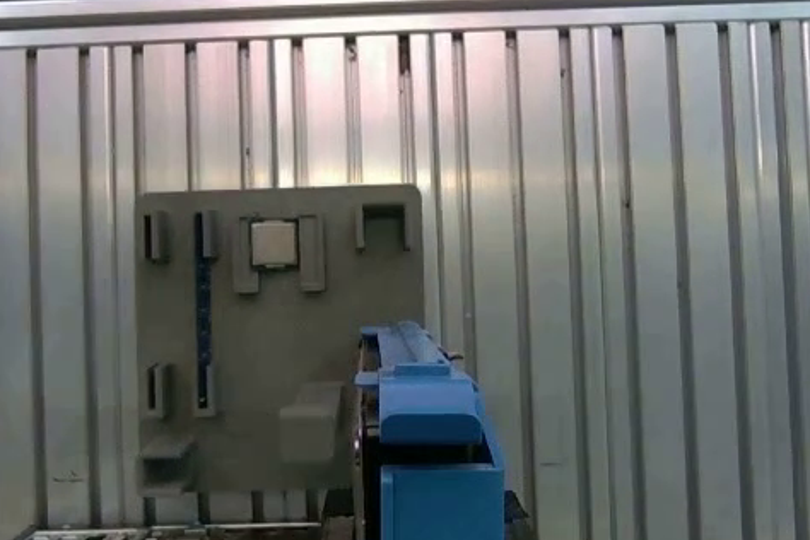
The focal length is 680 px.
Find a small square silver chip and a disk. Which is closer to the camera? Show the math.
Small square silver chip: at (275, 241), depth ≈ 48.4 cm
Disk: at (428, 518), depth ≈ 11.3 cm
Depths: 11.3 < 48.4
Closer: disk
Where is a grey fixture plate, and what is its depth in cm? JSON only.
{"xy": [282, 339], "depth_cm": 49.1}
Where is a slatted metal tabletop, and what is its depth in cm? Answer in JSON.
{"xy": [682, 270], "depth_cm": 50.3}
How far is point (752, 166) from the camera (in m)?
0.503
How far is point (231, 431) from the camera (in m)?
0.490
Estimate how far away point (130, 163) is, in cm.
50.4
